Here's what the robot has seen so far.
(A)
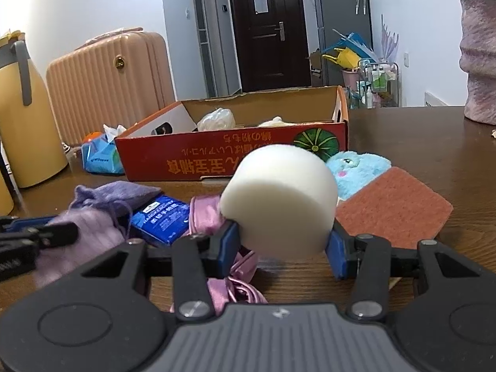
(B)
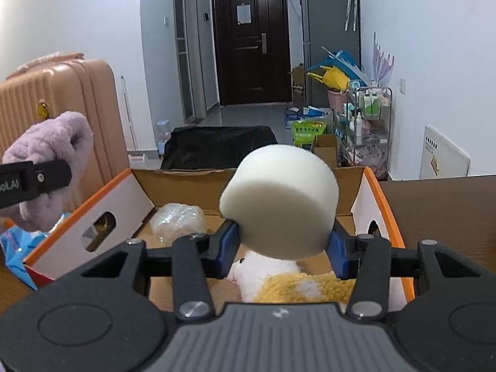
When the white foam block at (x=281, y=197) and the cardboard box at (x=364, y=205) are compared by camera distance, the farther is the cardboard box.
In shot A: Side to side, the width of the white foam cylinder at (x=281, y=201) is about 48 mm.
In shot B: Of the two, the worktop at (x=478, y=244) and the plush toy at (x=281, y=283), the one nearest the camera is the plush toy.
